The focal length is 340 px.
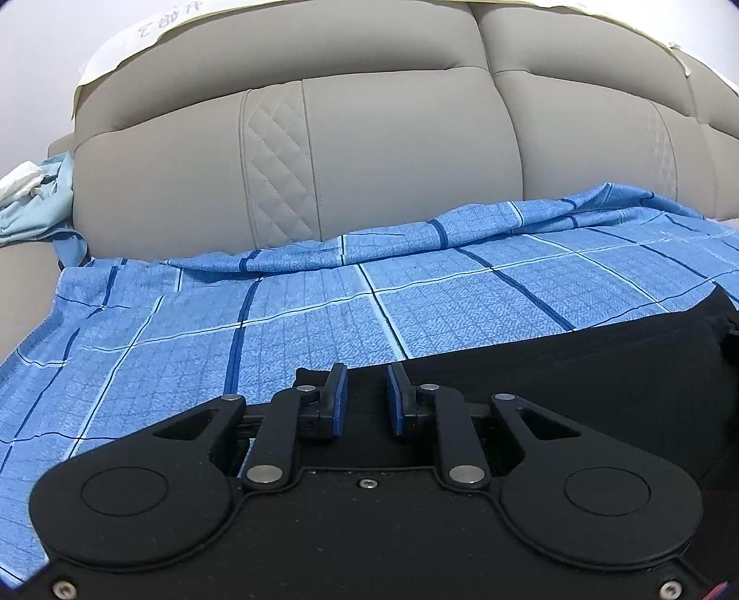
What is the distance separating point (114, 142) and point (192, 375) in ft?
1.358

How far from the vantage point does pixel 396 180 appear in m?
0.397

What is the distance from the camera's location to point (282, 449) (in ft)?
0.224

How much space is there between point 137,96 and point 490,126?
516 millimetres

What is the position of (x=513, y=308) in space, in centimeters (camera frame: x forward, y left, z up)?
(22.0, -9.9, -1.2)

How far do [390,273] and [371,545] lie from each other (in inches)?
10.46

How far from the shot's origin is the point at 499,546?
0.131ft

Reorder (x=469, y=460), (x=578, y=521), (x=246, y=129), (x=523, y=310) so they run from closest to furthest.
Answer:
1. (x=578, y=521)
2. (x=469, y=460)
3. (x=523, y=310)
4. (x=246, y=129)

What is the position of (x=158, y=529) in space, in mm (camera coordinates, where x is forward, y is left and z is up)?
(38, 35, -40)

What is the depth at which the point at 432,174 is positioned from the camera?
1.324 feet

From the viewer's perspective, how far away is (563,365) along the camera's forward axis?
0.144 m

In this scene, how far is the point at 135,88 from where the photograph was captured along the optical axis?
0.353 m

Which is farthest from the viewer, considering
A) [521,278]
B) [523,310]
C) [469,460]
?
[521,278]

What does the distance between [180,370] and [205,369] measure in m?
0.020

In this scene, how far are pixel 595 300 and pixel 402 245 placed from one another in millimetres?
192

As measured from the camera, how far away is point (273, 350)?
216mm

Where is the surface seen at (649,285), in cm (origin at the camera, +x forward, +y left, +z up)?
(22.3, -24.3, 0.4)

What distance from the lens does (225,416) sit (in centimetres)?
8.2

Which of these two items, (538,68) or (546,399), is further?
(538,68)

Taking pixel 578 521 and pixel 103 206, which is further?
pixel 103 206

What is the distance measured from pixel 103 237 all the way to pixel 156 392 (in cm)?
33.4

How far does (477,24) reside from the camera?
0.426 meters
